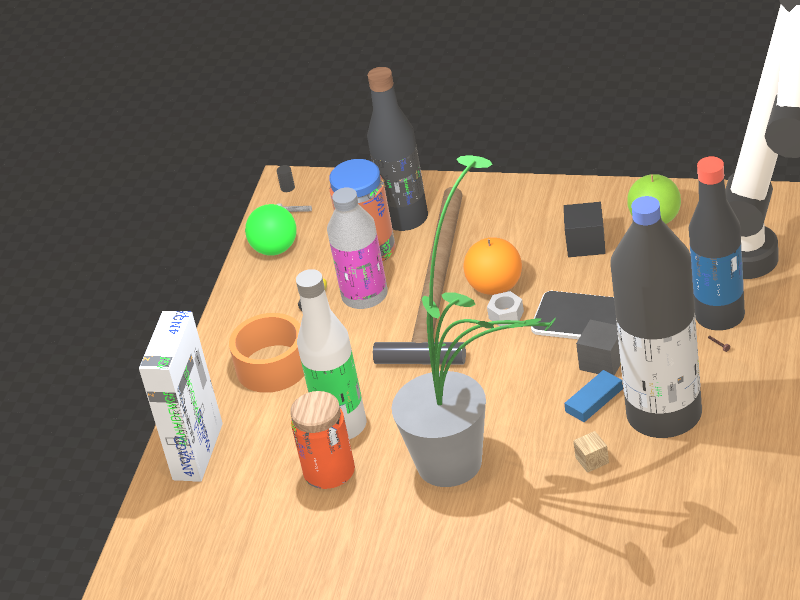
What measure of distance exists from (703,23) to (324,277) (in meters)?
1.763

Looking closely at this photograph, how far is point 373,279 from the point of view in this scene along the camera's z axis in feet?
9.086

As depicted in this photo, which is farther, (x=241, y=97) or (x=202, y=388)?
(x=241, y=97)

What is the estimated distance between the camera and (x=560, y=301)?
2739 millimetres

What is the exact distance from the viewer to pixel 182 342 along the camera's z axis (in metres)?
2.526

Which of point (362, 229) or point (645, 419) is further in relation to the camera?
point (362, 229)

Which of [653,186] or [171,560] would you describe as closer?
[171,560]

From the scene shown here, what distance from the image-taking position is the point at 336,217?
107.11 inches

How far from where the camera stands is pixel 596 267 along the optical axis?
9.152 ft

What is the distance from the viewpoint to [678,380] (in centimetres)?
249.7

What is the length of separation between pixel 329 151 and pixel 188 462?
1731 mm

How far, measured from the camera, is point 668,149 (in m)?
4.105

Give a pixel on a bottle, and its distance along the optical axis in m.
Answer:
(656,325), 2.436 m

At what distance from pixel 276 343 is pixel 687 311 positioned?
569 millimetres

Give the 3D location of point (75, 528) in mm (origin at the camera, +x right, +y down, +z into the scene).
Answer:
(-524, 369, 3592)

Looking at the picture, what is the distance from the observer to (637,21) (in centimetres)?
442.2

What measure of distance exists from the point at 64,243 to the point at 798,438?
1.972 m

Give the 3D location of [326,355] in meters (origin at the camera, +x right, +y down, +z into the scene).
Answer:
(-0.084, 0.063, 2.532)
